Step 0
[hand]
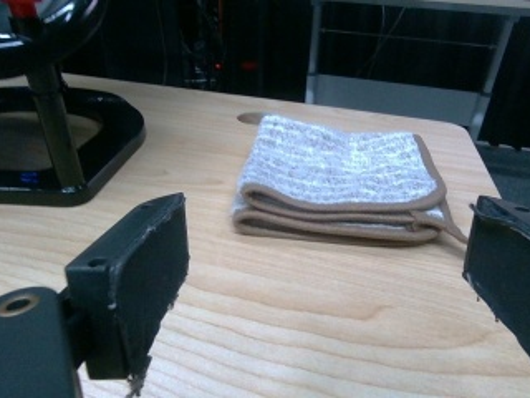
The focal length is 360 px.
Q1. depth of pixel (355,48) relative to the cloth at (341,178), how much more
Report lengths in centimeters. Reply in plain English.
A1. Along the viewing axis, pixel (355,48) lies beyond the cloth at (341,178) by 137.7 cm.

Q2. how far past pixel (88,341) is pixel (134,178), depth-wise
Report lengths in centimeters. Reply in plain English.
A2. The front-to-back separation from pixel (88,341) back to pixel (134,178) is 23.6 cm.

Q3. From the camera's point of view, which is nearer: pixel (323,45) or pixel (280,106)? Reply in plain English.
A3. In this photo, of pixel (323,45) and pixel (280,106), the one closer to the camera is pixel (280,106).

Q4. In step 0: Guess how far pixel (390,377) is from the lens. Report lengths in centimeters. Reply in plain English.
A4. The range from the camera to pixel (390,377) is 15.3 cm.

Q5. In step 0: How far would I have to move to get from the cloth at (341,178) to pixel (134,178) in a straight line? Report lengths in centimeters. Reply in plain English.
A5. The cloth at (341,178) and pixel (134,178) sit about 16.7 cm from each other.

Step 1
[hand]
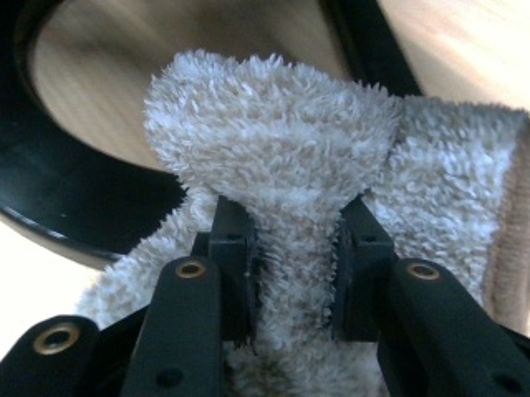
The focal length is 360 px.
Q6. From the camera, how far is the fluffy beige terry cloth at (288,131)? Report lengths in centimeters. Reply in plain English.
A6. The depth at the fluffy beige terry cloth at (288,131) is 9.2 cm.

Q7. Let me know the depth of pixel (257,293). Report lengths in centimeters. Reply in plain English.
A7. The distance between the lens and pixel (257,293) is 8.8 cm.

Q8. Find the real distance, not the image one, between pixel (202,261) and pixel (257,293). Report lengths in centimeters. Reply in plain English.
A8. Straight-line distance, pixel (202,261) to pixel (257,293): 2.2 cm.

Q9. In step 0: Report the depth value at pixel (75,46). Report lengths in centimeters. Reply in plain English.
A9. The camera is separated from pixel (75,46) by 22.7 cm.

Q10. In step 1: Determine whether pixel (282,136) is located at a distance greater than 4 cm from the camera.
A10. yes

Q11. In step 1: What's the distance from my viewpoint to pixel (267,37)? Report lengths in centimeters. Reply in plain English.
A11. The camera sees pixel (267,37) at a depth of 20.8 cm.

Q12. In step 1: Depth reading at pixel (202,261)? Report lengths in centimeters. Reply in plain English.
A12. Seen from the camera, pixel (202,261) lies at a depth of 7.2 cm.

